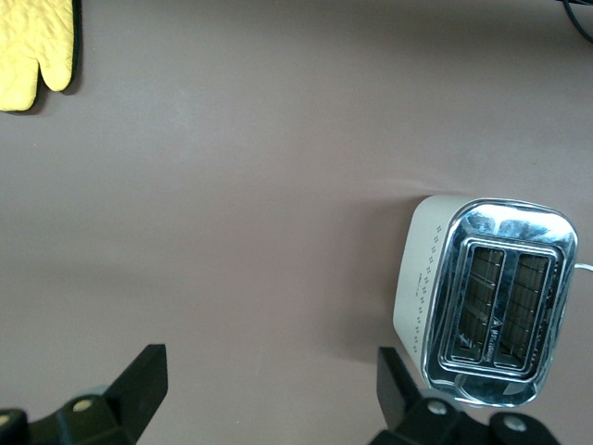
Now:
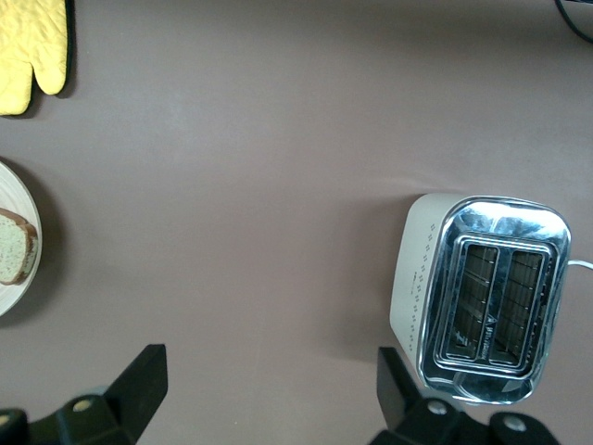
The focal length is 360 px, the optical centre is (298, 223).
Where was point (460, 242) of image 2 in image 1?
[466, 244]
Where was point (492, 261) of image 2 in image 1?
[498, 264]
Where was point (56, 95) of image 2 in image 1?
[62, 91]
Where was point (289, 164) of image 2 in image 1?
[294, 164]
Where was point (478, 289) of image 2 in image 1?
[483, 292]
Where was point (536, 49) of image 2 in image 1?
[544, 52]
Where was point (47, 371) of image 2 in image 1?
[49, 368]
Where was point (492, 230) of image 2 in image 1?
[499, 233]
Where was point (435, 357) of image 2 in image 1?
[439, 359]
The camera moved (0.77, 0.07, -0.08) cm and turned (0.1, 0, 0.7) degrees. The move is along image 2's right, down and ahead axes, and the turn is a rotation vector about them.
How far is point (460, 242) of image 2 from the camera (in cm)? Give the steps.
Match in image 1: (466, 244)
Lens distortion: small
With the camera's turn undone = (466, 244) rotated by (-0.1, 0, -0.7) degrees = (466, 243)
Parallax in x = 466 − 460 = 6 px, too small to triangulate
Depth ≈ 40.6 cm
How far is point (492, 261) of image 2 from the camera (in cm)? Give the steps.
Match in image 1: (498, 264)
Lens distortion: small
With the camera's turn undone = (498, 264) rotated by (-0.1, 0, -0.7) degrees = (499, 262)
Parallax in x = 499 − 492 = 7 px, too small to triangulate
Depth ≈ 41.7 cm
